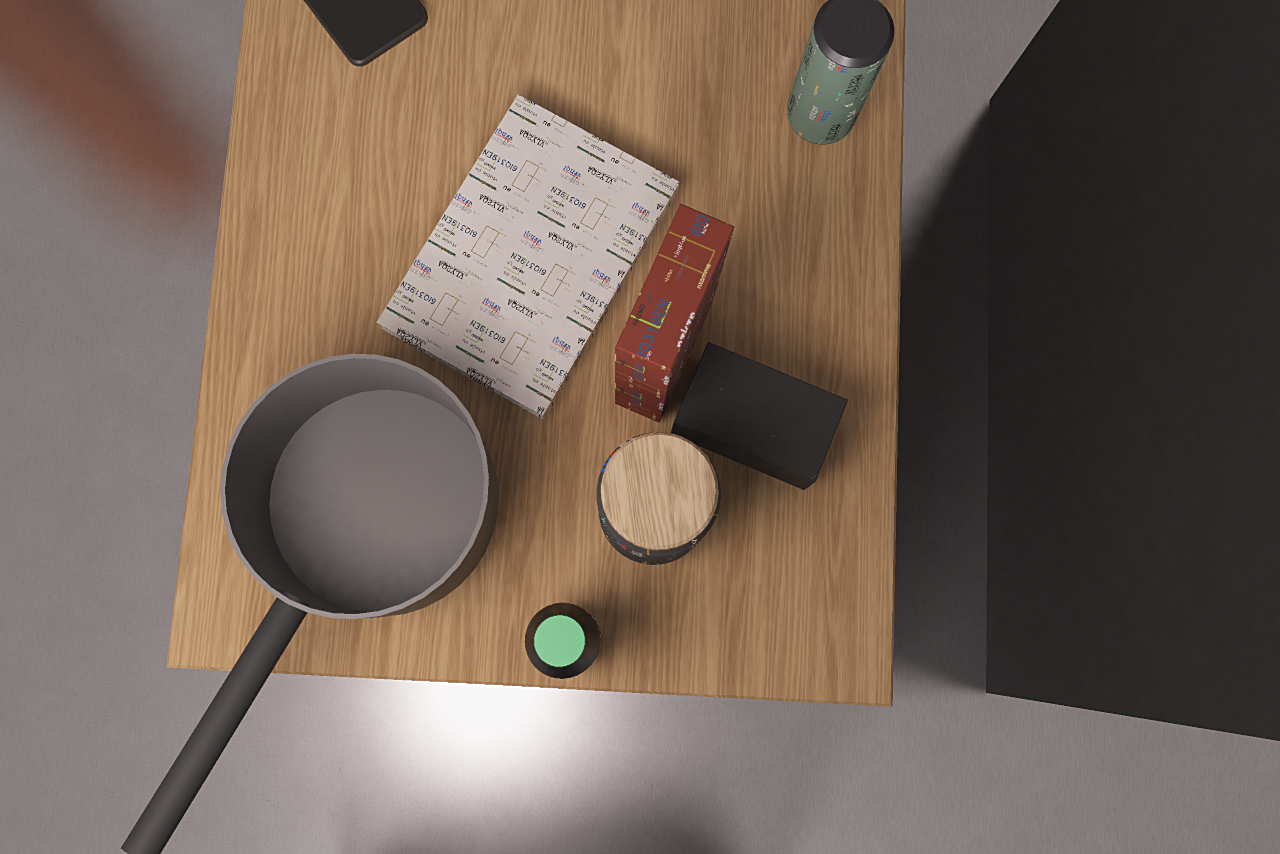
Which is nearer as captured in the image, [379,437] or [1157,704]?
[379,437]

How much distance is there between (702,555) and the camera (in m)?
0.860

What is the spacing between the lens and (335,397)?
86.0cm

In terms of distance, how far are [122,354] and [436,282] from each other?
2.985 ft

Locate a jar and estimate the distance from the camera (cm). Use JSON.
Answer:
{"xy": [657, 497], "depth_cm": 73.9}

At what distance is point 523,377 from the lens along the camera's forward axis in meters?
0.859

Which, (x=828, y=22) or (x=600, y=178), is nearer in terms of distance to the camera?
(x=828, y=22)

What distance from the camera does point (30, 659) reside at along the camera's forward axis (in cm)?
153.4

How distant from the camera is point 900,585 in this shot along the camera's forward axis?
1.572 meters

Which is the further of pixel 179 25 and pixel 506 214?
pixel 179 25

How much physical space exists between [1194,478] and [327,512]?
0.708 m

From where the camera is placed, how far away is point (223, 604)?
847 mm

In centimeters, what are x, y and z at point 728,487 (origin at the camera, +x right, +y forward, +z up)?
(6.4, 86.8, -4.4)

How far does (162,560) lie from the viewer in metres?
1.558

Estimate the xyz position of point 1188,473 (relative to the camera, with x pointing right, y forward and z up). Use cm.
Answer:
(46.8, 103.0, -4.0)

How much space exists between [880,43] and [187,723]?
1.211 metres

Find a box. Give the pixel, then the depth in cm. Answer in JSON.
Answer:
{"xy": [759, 416], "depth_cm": 82.5}

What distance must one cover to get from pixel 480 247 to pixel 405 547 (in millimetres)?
222

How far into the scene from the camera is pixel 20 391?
159.1cm
